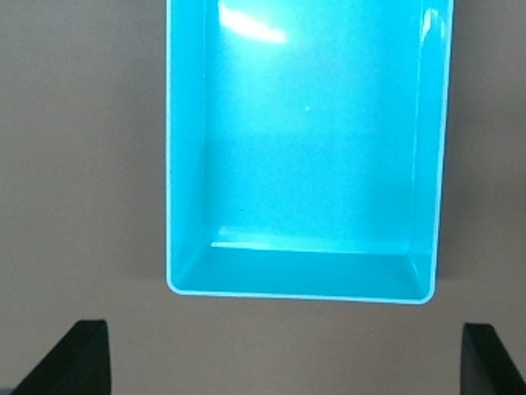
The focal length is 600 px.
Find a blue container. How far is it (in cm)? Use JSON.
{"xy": [309, 39], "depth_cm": 60.7}
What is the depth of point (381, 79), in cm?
61.2
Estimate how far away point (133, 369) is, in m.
0.66
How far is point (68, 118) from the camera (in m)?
0.62
